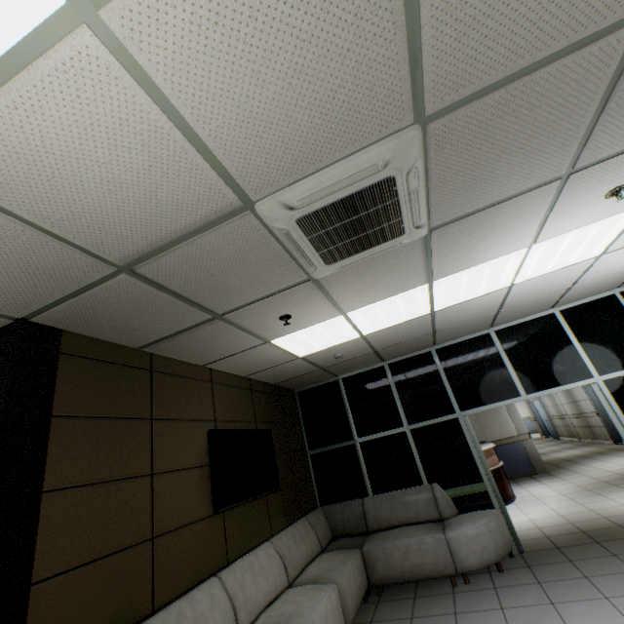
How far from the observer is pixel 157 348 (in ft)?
10.8

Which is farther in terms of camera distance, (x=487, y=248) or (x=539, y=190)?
(x=487, y=248)

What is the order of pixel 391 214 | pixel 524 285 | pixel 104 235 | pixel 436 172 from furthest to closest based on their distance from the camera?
pixel 524 285 > pixel 391 214 > pixel 436 172 > pixel 104 235

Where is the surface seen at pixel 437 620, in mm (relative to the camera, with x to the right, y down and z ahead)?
(1399, 3446, 3484)

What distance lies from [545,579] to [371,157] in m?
5.19

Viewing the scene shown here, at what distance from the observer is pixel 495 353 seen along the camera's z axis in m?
5.59

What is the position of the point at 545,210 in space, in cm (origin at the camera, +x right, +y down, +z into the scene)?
(193, -84, 258)

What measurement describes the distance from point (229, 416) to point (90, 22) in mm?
4055

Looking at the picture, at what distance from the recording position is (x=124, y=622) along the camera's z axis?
7.44 ft

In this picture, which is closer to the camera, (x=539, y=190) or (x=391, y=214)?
(x=391, y=214)

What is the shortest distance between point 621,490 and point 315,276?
801 cm

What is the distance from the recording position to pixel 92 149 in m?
1.35

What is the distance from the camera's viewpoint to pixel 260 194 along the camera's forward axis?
5.82 ft

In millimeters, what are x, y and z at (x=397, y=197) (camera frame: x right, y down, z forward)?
(537, -721, 1965)

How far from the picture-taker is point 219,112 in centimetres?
133

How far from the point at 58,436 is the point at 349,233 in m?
2.58

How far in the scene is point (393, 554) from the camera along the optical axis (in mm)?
4426

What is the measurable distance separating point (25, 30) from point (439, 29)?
57.1 inches

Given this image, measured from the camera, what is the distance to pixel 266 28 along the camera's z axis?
3.66 feet

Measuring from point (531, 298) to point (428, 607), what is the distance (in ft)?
14.1

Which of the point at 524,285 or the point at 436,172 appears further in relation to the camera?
the point at 524,285

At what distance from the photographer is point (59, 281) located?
2.04 meters

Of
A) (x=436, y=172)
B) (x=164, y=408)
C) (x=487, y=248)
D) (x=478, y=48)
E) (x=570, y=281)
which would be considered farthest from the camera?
(x=570, y=281)
